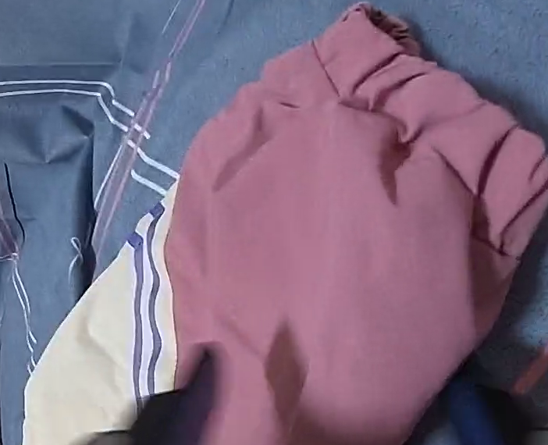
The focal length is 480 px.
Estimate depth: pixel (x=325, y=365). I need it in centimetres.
10.5
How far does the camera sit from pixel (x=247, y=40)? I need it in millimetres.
254
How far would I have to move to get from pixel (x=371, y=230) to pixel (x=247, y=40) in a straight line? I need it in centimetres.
18.9
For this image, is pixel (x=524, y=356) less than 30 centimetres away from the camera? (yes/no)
yes
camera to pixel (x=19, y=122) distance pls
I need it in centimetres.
47.0
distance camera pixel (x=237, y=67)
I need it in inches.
10.0
